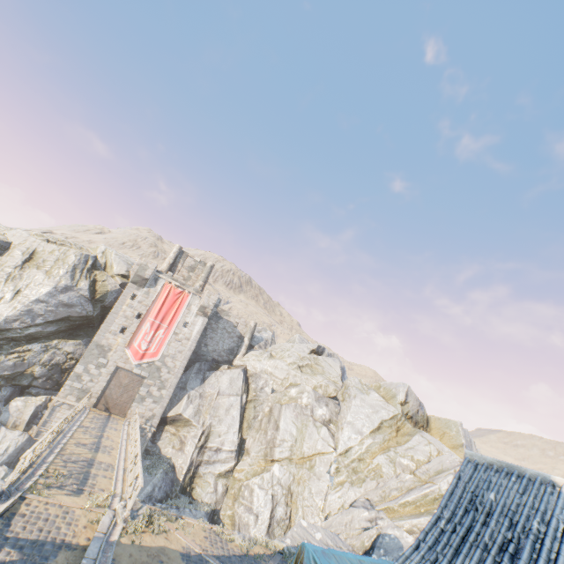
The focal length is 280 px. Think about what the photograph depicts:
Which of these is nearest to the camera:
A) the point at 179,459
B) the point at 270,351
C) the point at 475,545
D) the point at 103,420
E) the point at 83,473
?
the point at 475,545

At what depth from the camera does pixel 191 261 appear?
38156 mm

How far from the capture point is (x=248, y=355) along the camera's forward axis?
1404 inches

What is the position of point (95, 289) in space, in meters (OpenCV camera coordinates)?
(-19.70, 0.79, 29.81)

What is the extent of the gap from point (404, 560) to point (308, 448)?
22538 millimetres

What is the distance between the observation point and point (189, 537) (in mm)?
11742

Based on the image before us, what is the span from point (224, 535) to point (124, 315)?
73.2 feet

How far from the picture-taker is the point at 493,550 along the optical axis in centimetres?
457

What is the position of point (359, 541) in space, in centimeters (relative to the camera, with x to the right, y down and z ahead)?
(460, 1531, 1664)

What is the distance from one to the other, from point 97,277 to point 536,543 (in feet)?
117

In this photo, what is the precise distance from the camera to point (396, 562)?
496 centimetres

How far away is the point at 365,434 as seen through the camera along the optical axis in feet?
82.5

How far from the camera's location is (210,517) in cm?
2319

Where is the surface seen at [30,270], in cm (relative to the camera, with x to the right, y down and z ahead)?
(-2421, -114, 2714)

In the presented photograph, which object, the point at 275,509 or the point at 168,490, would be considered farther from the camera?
the point at 168,490

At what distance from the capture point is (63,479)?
11.8 m

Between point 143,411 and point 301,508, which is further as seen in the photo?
point 143,411

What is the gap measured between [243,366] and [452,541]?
30998 mm

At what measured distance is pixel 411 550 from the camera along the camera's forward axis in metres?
5.08

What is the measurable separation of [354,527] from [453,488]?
53.0ft

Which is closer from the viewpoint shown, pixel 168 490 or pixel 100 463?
pixel 100 463

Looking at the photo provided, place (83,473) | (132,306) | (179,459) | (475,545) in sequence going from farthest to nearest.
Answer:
(132,306)
(179,459)
(83,473)
(475,545)

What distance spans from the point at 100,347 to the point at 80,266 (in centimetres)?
878
